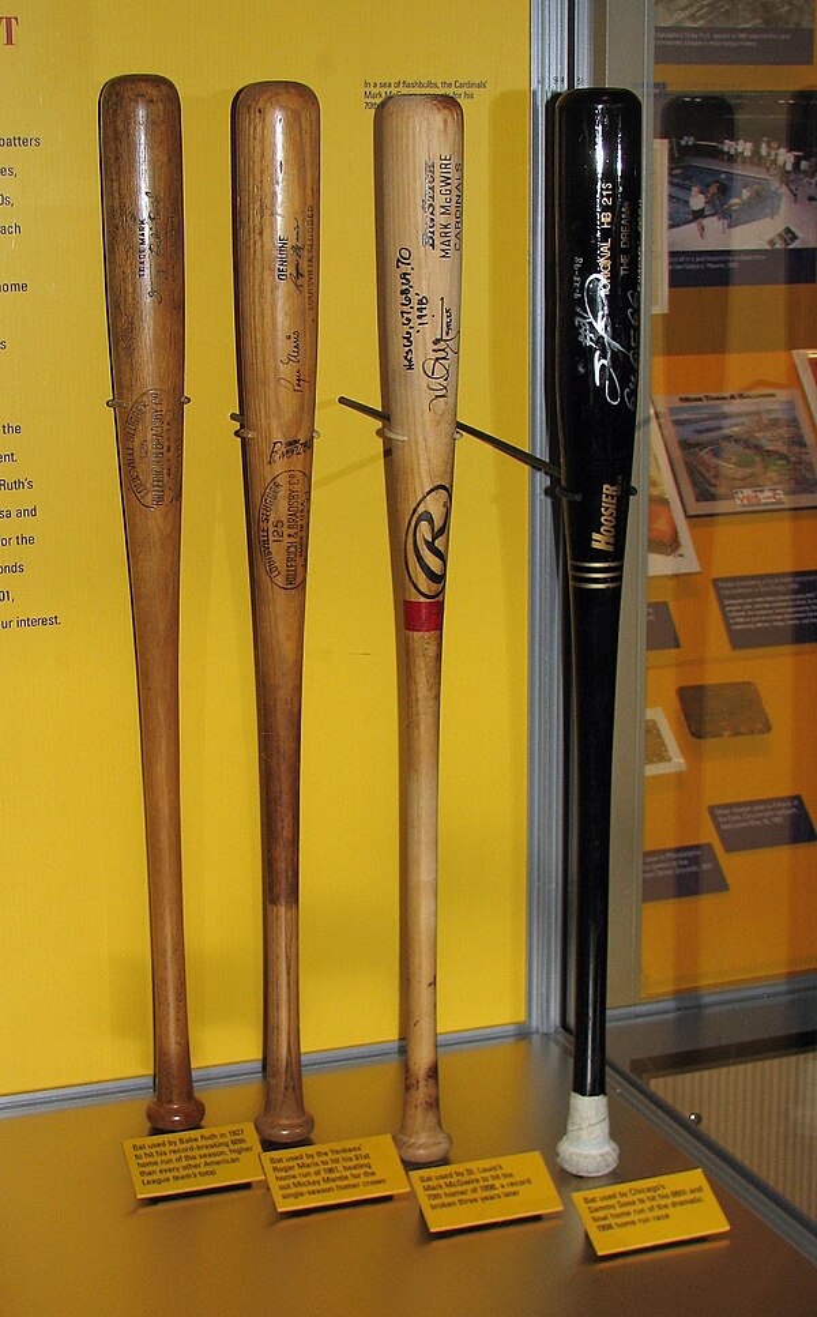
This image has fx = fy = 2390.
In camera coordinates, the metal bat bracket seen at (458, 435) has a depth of 1.94 metres.
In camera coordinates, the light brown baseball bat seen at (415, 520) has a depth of 1.93 metres.
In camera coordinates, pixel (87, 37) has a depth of 1.95 metres.
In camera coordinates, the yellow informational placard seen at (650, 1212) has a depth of 1.91 metres.
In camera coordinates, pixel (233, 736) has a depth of 2.10 metres.
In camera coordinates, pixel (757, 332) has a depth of 1.93 metres.
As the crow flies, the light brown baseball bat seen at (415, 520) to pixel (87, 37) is 0.48 metres.
